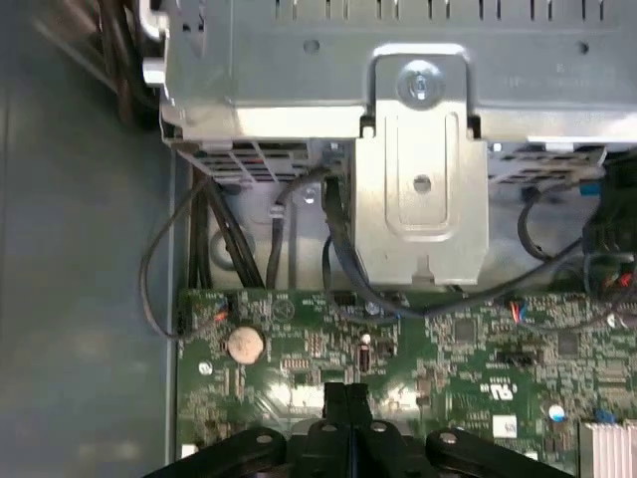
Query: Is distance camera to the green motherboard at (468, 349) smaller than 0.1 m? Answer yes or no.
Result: No
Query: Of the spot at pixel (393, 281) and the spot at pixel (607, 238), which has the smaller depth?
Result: The spot at pixel (393, 281)
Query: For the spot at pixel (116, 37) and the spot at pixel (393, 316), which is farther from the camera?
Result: The spot at pixel (393, 316)
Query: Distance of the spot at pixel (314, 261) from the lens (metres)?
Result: 0.237 m
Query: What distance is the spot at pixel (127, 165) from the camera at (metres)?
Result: 0.170 m
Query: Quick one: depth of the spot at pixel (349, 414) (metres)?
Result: 0.125 m
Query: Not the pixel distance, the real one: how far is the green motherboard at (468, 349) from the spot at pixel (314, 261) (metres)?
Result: 0.101 m
